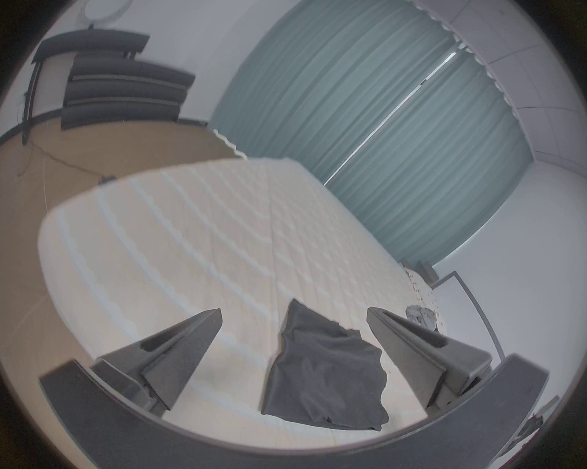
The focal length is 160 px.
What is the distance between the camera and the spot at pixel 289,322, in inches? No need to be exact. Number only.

10

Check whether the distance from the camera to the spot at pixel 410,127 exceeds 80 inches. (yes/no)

no

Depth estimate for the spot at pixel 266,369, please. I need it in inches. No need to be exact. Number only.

7

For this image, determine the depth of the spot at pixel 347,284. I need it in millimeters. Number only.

499

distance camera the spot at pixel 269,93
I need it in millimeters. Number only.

1340

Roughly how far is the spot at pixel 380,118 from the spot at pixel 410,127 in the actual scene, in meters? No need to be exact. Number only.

0.31

